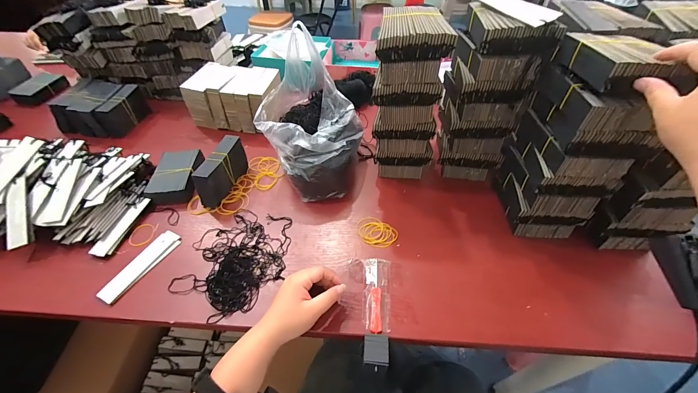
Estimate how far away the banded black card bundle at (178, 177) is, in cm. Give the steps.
Opposite edges: (144, 195), (200, 149)
Real size ~ 15.0 cm
Apparent size = sqrt((200 - 144)**2 + (195 - 149)**2) = 72 px
Focal length ~ 290 px
Distance = focal length * real size / apparent size = 290 * 15.0 / 72 = 60.4 cm
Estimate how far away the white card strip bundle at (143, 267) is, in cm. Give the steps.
Opposite edges: (101, 300), (176, 233)
Real size ~ 16.8 cm
Apparent size = sqrt((176 - 101)**2 + (300 - 233)**2) = 101 px
Distance = focal length * real size / apparent size = 290 * 16.8 / 101 = 48.2 cm
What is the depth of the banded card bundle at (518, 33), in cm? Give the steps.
Opposite edges: (468, 11), (564, 34)
Real size ~ 15.4 cm
Apparent size = sqrt((564 - 468)**2 + (34 - 11)**2) = 99 px
Distance = focal length * real size / apparent size = 290 * 15.4 / 99 = 45.1 cm
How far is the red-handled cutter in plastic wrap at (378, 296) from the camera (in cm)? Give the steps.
Opposite edges: (376, 258), (376, 334)
Real size ~ 11.6 cm
Apparent size = 334 - 258 = 76 px
Distance = focal length * real size / apparent size = 290 * 11.6 / 76 = 44.3 cm
